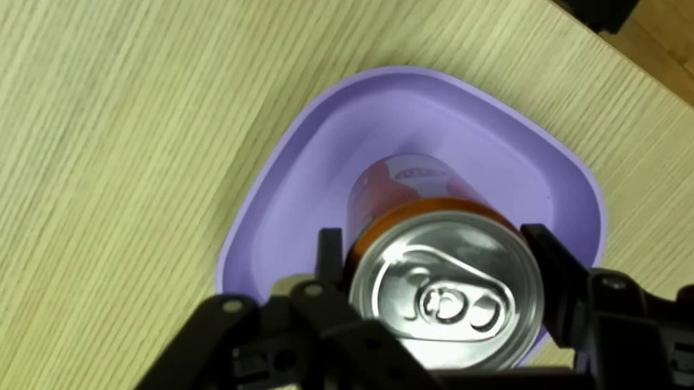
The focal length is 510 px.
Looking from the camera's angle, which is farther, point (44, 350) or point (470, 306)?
point (44, 350)

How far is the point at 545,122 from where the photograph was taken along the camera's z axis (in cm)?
28.1

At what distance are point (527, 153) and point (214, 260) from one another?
18.3 cm

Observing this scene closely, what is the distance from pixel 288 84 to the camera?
0.857 ft

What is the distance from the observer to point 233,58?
0.255 meters

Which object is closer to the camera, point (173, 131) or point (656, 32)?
point (173, 131)

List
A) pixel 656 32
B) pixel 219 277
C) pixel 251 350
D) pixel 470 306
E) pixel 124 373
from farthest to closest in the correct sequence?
pixel 656 32, pixel 124 373, pixel 219 277, pixel 470 306, pixel 251 350

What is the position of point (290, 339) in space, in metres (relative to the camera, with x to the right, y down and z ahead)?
(-0.012, 0.031, 0.111)

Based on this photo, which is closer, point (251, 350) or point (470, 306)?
point (251, 350)

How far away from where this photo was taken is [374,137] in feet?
0.893

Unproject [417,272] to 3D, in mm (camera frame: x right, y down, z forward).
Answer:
(20, 22, 144)

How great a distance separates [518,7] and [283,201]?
0.155 m

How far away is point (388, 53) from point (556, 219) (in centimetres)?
13.5

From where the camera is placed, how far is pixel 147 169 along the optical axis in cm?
27.0

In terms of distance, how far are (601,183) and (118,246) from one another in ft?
0.899

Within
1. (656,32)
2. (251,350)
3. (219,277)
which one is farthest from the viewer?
(656,32)

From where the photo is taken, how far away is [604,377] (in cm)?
8.3

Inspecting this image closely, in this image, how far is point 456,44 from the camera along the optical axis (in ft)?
0.860

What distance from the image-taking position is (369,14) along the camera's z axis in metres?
0.254

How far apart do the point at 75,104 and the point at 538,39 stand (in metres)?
0.236

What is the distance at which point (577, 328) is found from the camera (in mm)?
132

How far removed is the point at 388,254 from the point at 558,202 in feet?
0.601

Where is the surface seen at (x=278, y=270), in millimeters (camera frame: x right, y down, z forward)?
(-39, 43, 293)
